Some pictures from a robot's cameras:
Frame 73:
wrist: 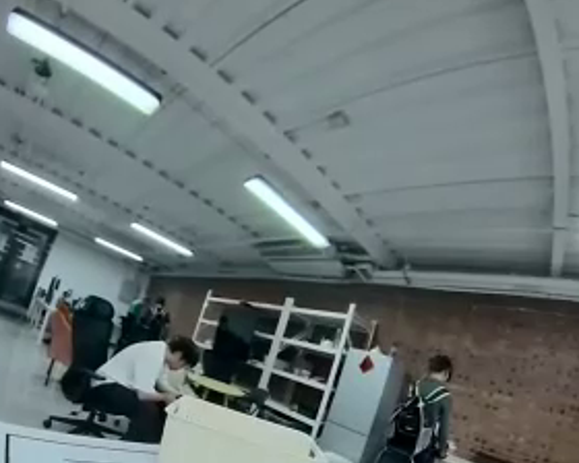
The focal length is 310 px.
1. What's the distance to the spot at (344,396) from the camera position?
Approx. 314 cm.
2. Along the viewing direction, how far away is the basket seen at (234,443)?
Approx. 53 cm.
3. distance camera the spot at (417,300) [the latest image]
Approx. 391 cm.
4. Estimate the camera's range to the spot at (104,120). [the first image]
Approx. 327 cm.
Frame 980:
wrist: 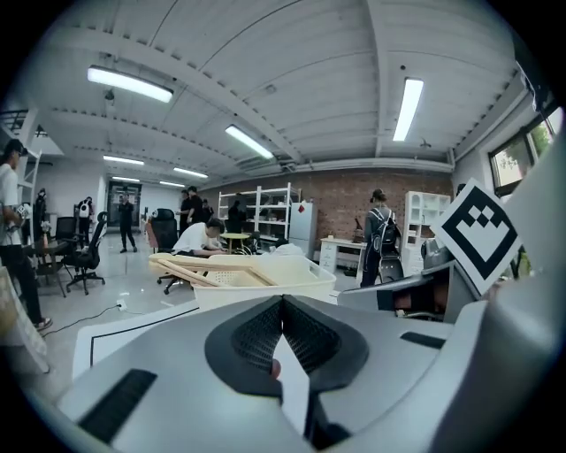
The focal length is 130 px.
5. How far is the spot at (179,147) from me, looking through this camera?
Approx. 287 cm.
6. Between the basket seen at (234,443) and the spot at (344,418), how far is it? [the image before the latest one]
Approx. 300 cm.
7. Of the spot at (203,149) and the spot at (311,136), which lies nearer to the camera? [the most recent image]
The spot at (311,136).
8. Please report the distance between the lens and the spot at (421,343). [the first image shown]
Approx. 358 cm.
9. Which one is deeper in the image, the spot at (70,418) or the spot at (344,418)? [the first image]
The spot at (344,418).
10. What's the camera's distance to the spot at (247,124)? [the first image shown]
Approx. 263 cm.
